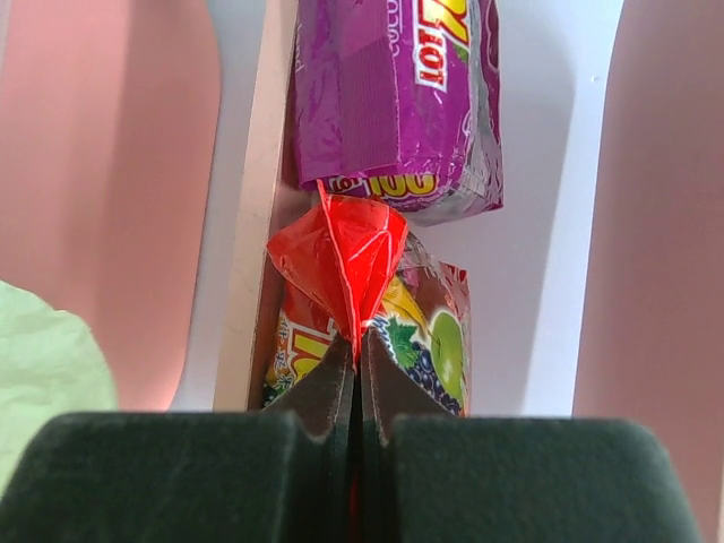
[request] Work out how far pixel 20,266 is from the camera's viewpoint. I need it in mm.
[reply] approx. 246 mm
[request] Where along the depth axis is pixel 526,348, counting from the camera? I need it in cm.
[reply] approx. 32.9 cm
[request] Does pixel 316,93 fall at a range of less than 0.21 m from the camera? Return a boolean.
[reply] true
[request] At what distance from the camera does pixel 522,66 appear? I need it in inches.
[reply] approx. 13.0 in
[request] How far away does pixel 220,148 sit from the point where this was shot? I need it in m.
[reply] approx. 0.389 m
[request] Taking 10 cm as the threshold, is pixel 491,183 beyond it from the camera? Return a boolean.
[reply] true
